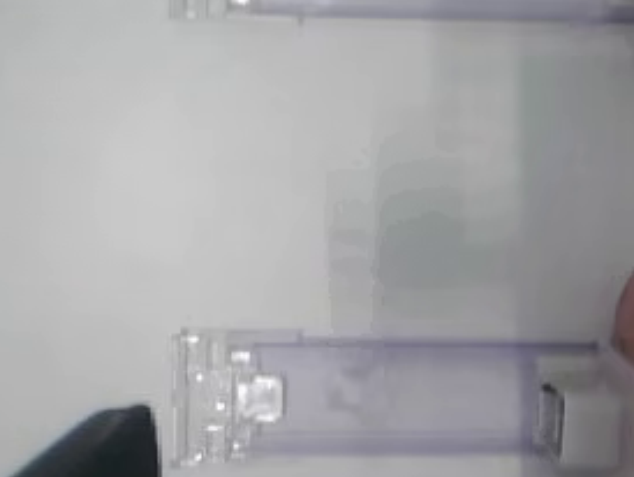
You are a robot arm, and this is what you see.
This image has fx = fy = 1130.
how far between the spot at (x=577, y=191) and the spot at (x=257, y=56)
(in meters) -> approximately 0.102 m
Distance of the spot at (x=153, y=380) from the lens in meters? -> approximately 0.343 m
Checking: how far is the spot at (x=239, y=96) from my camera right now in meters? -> approximately 0.333 m
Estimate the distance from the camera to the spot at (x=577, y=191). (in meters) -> approximately 0.332 m
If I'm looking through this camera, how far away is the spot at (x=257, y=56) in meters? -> approximately 0.331 m
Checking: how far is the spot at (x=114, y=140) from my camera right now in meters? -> approximately 0.336 m
